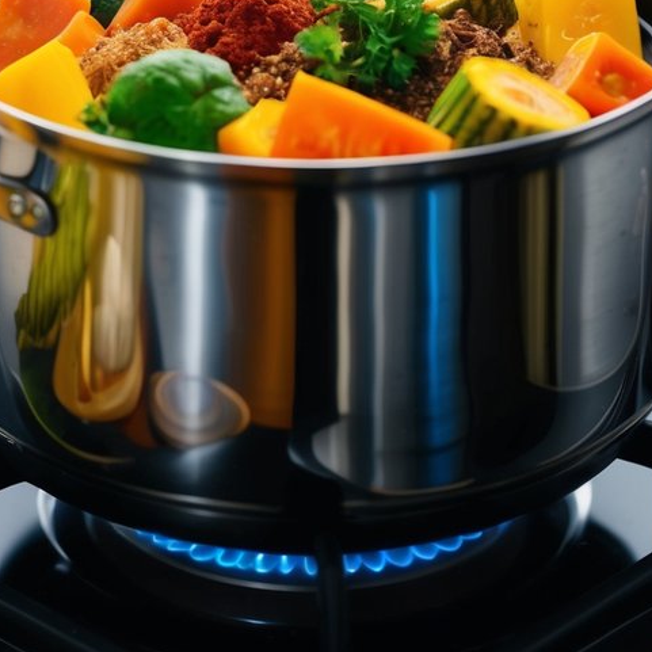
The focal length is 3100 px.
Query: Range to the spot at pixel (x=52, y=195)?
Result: 949 mm
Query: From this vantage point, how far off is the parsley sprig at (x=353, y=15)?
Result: 1041 mm
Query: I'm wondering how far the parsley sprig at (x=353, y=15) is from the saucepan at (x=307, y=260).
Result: 135 mm
